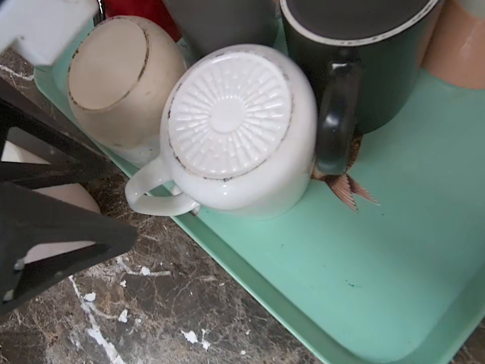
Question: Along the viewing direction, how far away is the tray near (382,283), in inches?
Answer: 8.5 in.

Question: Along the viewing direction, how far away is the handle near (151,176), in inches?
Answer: 8.2 in.

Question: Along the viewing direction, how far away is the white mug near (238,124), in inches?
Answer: 7.3 in.

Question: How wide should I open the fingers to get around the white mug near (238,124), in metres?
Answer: 0.087 m.

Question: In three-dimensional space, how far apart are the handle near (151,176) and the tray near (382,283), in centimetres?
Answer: 16.0 cm.

